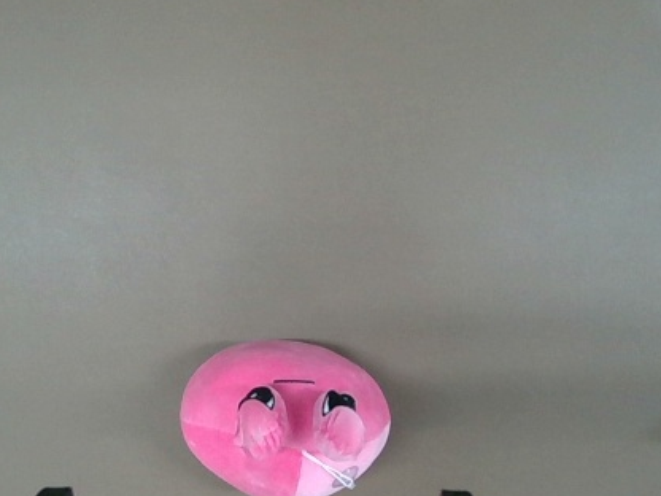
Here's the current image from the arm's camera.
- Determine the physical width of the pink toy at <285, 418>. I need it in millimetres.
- About 172 mm, judging by the image.
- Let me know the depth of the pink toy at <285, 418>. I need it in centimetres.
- I'd say 48 cm.
